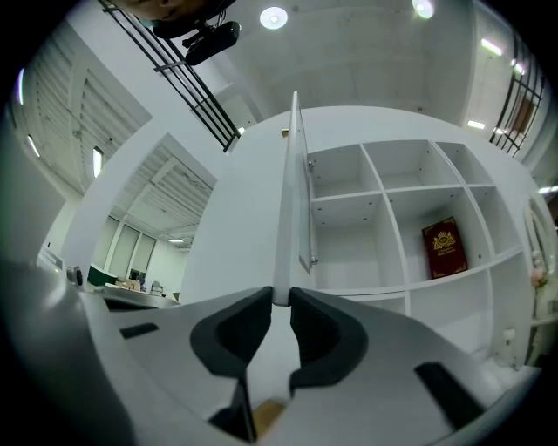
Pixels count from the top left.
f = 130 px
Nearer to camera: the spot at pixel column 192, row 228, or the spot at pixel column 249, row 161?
the spot at pixel column 249, row 161
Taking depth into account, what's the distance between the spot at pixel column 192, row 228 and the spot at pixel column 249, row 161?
10.4ft
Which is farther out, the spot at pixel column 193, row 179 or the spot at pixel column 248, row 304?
the spot at pixel column 193, row 179
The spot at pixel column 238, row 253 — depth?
2.8ft
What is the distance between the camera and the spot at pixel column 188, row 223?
10.8ft
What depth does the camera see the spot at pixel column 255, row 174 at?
4.0ft
